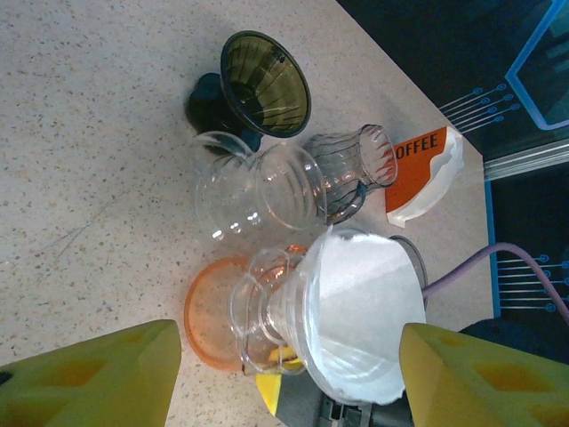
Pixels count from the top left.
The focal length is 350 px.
sensor-to-spot at pixel column 265, row 241 distance	37.0 centimeters
camera-to-spot at pixel column 348, row 385 distance	17.9 centimeters
the spot at pixel column 339, row 34 distance to camera	57.4 centimeters
